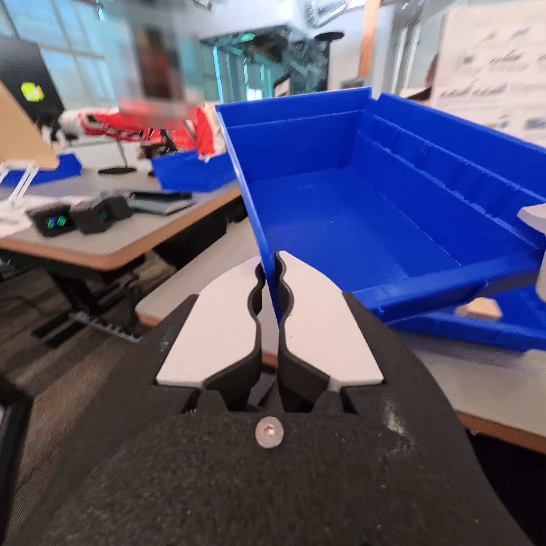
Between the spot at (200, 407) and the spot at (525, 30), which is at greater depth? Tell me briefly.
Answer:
It's the spot at (525, 30).
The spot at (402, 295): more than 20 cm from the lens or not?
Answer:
Nope
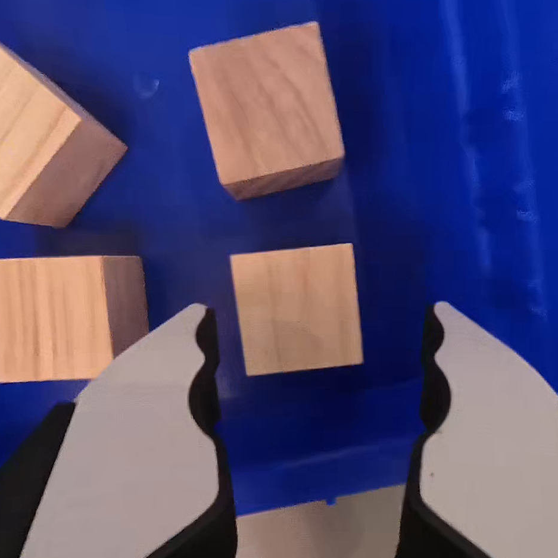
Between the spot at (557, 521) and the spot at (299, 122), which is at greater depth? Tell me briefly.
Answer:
It's the spot at (299, 122).
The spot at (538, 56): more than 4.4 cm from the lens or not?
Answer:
Yep
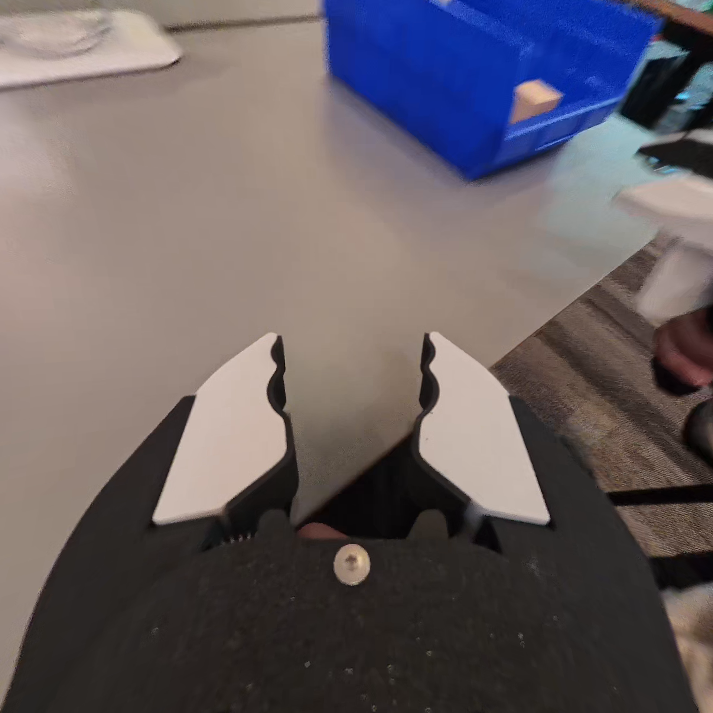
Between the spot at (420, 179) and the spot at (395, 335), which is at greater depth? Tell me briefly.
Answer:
It's the spot at (420, 179).
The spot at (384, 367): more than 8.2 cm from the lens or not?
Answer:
Yep
